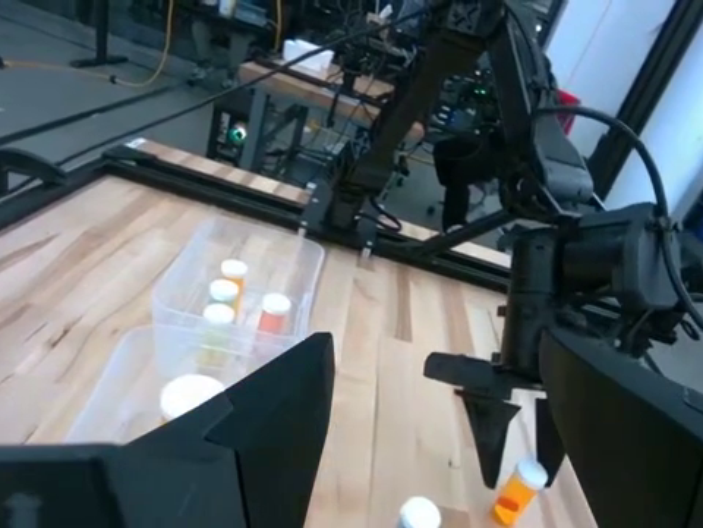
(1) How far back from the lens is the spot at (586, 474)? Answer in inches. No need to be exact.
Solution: About 3 in from the camera.
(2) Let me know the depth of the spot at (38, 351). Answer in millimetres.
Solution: The spot at (38, 351) sits about 433 mm away.
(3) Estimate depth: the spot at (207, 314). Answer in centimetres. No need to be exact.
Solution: Depth: 44 cm.
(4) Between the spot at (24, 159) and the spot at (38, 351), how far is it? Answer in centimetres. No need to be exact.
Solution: Close to 33 cm.
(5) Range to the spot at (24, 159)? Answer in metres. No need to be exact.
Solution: Somewhere near 0.64 m.
